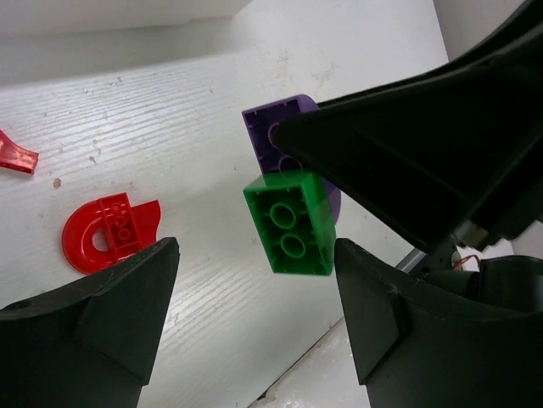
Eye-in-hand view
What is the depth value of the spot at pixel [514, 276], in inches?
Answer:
Depth: 11.9 inches.
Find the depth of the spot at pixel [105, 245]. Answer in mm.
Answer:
Its depth is about 202 millimeters.
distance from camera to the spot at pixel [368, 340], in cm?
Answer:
I'd estimate 10.3 centimeters.
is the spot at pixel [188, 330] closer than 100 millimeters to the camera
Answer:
nope
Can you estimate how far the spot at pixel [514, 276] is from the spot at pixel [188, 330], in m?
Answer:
Around 0.291 meters.
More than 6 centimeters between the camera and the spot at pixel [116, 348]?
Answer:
yep
